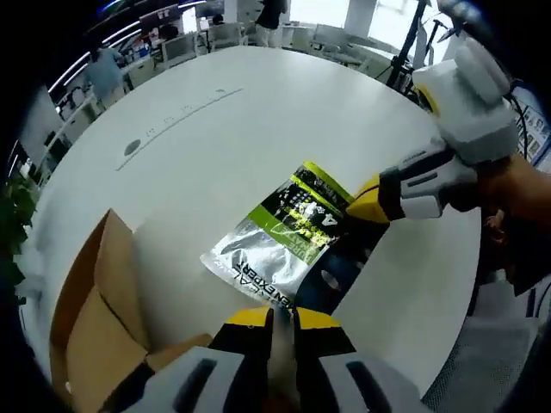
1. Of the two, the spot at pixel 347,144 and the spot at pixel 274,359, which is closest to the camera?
Pretty sure it's the spot at pixel 274,359.
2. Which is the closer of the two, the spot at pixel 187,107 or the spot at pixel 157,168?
It looks like the spot at pixel 157,168 is nearer.
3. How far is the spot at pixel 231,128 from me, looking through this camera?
23.3cm, roughly.
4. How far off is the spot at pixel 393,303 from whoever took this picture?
14.8cm.
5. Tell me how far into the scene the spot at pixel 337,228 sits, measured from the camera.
17.5cm from the camera.
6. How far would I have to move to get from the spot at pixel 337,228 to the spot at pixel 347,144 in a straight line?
That's roughly 13.5cm.
